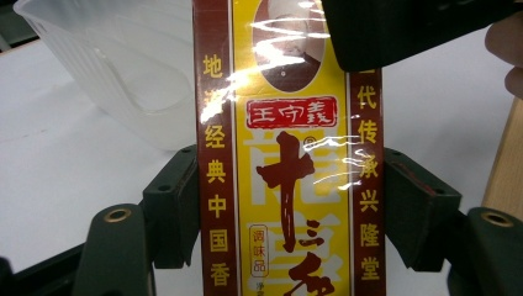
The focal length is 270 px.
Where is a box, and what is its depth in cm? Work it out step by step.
Pixel: (289, 121)
Edge pixels: (198, 149), (381, 146)
Size in pixels = √((381 - 198)² + (149 - 146)²) = 183 px
Actual size ≈ 5.6 cm
Distance = focal length × actual size / size in pixels = 270 × 5.6 / 183 = 8.3 cm
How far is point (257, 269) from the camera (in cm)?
8.2
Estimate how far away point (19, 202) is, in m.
0.192
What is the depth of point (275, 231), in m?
0.082
